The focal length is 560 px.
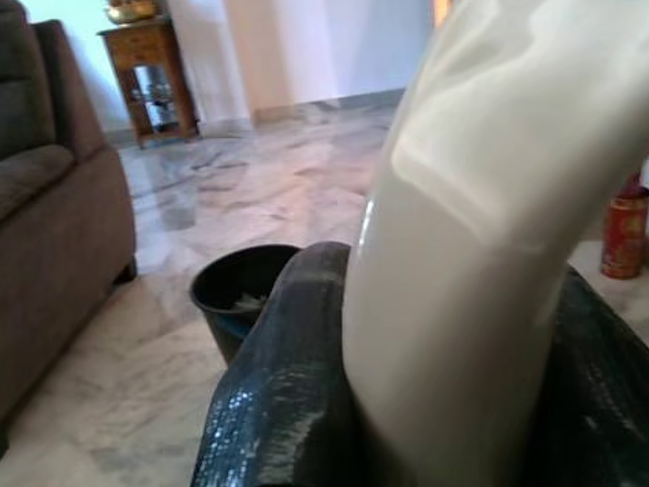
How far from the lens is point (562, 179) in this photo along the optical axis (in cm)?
7.2

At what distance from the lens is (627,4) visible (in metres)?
0.065

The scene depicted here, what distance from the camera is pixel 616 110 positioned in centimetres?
6.8

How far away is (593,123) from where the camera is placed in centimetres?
6.9

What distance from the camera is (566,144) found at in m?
0.071

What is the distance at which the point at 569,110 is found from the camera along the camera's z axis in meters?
0.071

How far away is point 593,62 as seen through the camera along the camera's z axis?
0.068 meters

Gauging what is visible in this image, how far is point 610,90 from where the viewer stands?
0.220ft
